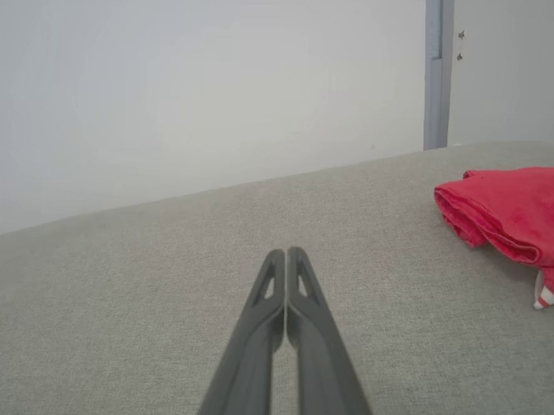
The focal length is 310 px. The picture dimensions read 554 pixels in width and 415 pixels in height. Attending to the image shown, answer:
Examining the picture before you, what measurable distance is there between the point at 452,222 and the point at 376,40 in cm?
41.5

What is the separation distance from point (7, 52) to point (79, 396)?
2.157 feet

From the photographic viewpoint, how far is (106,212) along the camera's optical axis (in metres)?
0.536

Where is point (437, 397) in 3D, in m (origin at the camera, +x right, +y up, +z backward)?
(0.097, -0.115, -0.181)

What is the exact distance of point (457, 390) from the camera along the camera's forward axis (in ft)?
0.594

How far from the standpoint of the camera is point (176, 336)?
0.257 meters

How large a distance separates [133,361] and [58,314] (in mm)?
130

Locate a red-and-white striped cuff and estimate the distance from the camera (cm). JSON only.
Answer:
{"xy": [544, 298], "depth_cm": 19.2}

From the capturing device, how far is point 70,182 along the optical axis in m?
0.716

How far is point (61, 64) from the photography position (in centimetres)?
57.8

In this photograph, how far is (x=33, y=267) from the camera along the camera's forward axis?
42.2 centimetres

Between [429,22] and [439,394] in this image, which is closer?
[439,394]

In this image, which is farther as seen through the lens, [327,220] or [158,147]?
[158,147]

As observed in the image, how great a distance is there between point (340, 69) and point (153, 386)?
1.852 ft

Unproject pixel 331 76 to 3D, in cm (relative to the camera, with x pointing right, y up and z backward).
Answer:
(10.4, 25.1, -57.9)

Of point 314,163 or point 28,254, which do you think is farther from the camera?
point 314,163

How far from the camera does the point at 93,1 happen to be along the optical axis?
0.515 metres

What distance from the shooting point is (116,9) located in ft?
1.721
